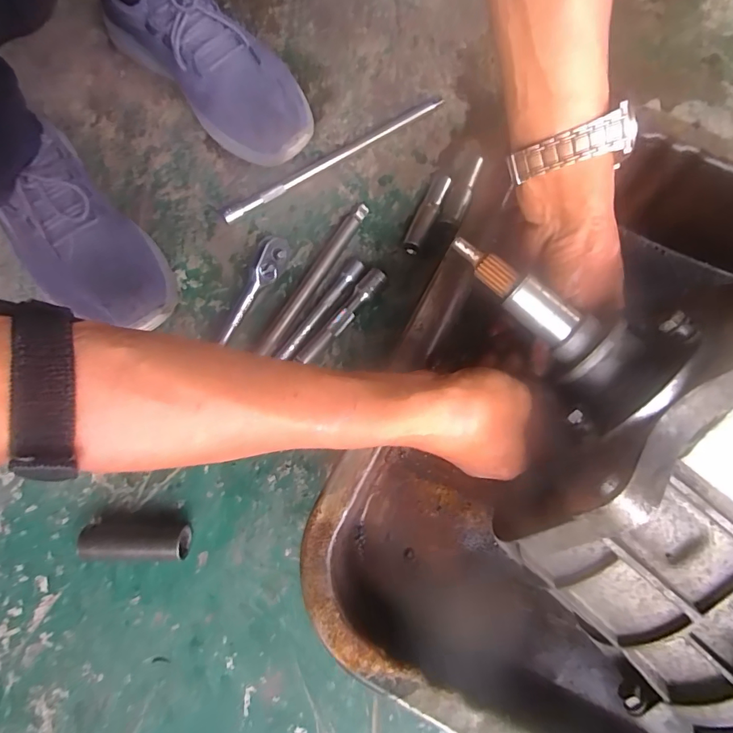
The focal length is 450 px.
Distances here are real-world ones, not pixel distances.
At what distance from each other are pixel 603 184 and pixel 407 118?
10.00 inches

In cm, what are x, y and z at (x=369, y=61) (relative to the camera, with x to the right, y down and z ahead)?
(0.3, -32.4, 47.7)

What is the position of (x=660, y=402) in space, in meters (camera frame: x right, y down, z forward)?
(0.149, 0.018, 0.228)

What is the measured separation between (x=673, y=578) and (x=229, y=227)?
0.43 m

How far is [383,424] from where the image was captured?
0.23 meters

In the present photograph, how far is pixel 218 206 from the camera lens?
0.45 meters

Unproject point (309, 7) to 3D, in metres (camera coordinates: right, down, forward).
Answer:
(-0.064, -0.400, 0.502)

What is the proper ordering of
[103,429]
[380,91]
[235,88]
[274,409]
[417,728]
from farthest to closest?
[380,91], [235,88], [417,728], [274,409], [103,429]

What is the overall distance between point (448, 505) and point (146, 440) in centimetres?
25.9

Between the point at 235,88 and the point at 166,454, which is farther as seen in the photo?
the point at 235,88

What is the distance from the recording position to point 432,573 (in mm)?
359

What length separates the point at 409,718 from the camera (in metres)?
0.34

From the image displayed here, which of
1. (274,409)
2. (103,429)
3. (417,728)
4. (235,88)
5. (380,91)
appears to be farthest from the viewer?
(380,91)

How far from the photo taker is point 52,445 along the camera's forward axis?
17.4cm

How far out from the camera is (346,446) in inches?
9.03

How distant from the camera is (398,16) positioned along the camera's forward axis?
0.49 meters

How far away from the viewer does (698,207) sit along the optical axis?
1.239 ft

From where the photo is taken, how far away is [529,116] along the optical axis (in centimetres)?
27.0

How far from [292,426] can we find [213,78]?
1.200 feet

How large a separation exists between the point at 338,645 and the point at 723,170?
429 millimetres

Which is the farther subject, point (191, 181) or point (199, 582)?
point (191, 181)

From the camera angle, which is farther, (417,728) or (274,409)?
(417,728)

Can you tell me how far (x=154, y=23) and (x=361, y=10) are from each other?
0.741 feet
